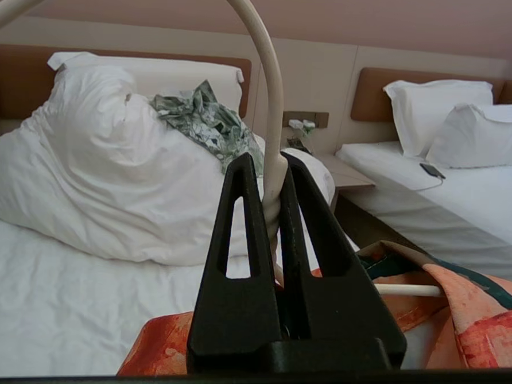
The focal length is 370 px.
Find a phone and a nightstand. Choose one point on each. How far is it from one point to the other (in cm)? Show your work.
Phone: pixel (431, 170), depth ≈ 179.8 cm
Nightstand: pixel (350, 181), depth ≈ 181.4 cm
Offset across the image ≈ 39.4 cm
Depth offset = 181.4 - 179.8 = 1.6 cm
Total distance = √(offset across the image² + depth offset²) = √(39.4² + 1.6²) = 39.4 cm
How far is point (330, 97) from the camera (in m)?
2.028
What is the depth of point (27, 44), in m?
1.490
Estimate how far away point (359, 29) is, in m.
1.952
